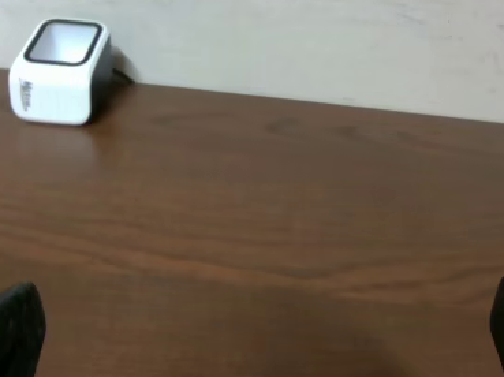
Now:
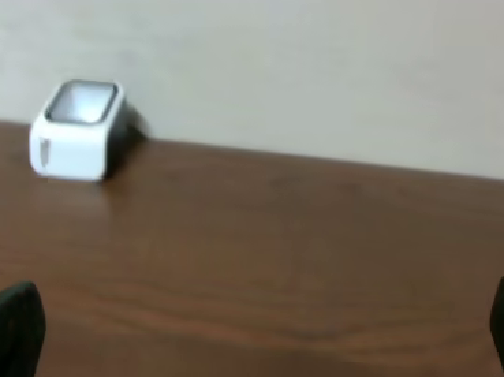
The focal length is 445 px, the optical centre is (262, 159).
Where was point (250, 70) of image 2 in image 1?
[241, 8]
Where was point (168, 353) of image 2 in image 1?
[159, 292]
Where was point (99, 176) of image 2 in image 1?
[83, 120]
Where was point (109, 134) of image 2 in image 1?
[94, 77]
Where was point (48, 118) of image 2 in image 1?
[27, 59]
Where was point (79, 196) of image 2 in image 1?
[64, 140]
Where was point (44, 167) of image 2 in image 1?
[26, 111]
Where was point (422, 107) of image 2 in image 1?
[421, 48]
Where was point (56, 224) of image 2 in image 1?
[40, 168]
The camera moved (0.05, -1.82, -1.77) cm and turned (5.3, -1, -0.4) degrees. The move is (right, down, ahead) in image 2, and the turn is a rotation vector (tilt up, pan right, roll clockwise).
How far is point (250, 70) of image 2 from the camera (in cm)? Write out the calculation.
Same point in image 1: (241, 8)
Lens distortion: small
Without the rotation = (241, 8) rotated by (-5.3, 1, 0.4) degrees = (250, 53)
Disparity in y = 53 - 70 = -17 px
Pixels from centre = 53 - 159 = -106 px
Depth = (focal length * move down - pixels from centre * move ahead) / disparity = (445 * (-1.82) - (-106) * (-1.77)) / (-17) = (-809.9 - 187.62) / (-17) = -997.52 / (-17) = 58.7 cm
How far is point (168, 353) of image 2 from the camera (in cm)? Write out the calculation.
Same point in image 1: (159, 292)
Lens distortion: small
Without the rotation = (159, 292) rotated by (-5.3, 1, 0.4) degrees = (163, 337)
Disparity in y = 337 - 353 = -16 px
Pixels from centre = 337 - 159 = 178 px
Depth = (focal length * move down - pixels from centre * move ahead) / disparity = (445 * (-1.82) - 178 * (-1.77)) / (-16) = (-809.9 - (-315.06)) / (-16) = -494.84 / (-16) = 30.9 cm
